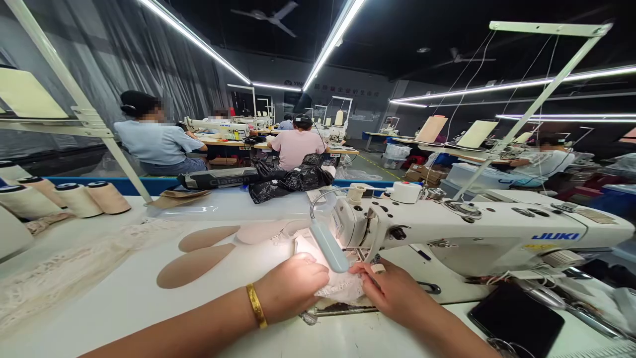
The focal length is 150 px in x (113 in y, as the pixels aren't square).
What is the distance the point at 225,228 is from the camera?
0.394 meters

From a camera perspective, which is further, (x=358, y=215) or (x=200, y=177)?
(x=200, y=177)

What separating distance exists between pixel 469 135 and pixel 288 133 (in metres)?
1.005

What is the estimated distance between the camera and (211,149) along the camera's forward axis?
5.010ft

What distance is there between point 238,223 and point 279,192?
0.561ft

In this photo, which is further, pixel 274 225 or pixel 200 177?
pixel 200 177

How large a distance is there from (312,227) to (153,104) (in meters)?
1.475

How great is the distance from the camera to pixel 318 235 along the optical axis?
21.2 centimetres

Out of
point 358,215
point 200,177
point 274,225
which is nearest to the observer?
point 358,215

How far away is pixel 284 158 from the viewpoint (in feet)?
4.095

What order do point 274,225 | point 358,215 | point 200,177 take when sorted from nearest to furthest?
point 358,215, point 274,225, point 200,177

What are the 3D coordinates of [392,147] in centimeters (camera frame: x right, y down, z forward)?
(150.8, -83.8, 309.7)

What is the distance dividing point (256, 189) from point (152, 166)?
115.5cm

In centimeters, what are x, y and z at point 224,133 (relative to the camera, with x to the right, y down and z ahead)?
(-89.2, -57.6, 147.1)

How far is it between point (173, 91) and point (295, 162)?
12.013 feet

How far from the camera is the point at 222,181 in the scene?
1.785 feet

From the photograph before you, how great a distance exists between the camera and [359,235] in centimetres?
20.8

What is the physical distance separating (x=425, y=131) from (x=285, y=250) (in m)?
0.623

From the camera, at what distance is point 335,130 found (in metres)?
1.606

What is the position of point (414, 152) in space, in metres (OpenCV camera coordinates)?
(2.043, -0.724, 3.235)

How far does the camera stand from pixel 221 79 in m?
4.408

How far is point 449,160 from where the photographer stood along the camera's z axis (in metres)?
2.447
